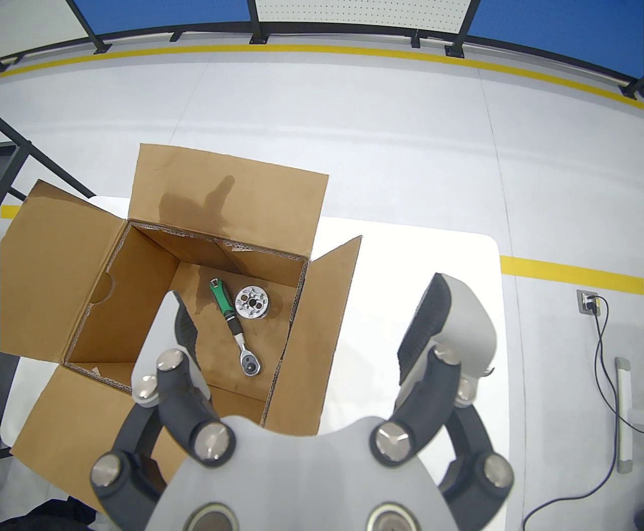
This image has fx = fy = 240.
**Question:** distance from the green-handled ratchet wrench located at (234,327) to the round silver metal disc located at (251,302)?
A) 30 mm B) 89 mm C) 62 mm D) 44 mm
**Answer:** C)

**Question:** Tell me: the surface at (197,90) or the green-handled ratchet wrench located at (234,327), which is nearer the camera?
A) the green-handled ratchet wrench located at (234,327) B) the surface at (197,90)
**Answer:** A)

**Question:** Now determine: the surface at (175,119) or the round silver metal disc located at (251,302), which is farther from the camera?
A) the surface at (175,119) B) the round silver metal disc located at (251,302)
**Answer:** A)

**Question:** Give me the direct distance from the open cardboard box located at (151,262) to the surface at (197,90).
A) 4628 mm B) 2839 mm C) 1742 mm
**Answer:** C)

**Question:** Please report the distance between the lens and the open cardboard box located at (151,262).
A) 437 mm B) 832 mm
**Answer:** A)

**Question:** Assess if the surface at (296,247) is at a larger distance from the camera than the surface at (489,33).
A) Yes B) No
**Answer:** B)

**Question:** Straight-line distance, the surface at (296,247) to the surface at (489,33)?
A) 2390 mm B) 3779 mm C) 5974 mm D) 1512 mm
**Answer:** A)

